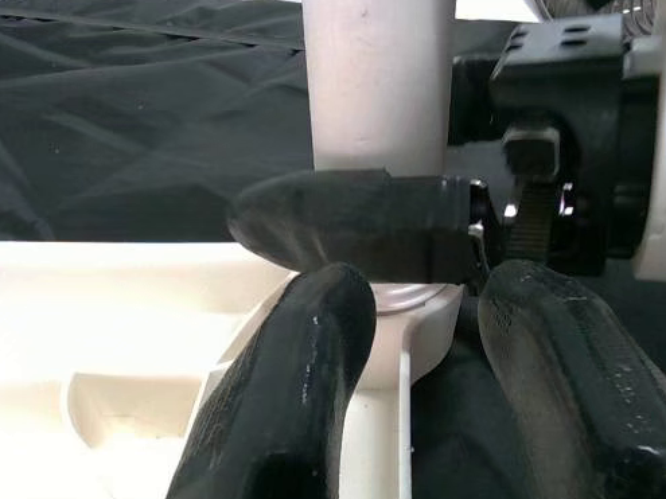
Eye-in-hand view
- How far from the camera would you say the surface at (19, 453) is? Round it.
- about 0.18 meters
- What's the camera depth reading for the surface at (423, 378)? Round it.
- about 0.21 meters
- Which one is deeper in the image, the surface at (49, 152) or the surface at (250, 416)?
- the surface at (49, 152)
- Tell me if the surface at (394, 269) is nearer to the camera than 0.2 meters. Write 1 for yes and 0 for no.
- 1
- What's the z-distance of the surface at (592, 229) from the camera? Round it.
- about 0.12 meters
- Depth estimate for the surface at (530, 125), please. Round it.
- about 0.12 meters
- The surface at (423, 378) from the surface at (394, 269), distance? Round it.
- about 0.09 meters
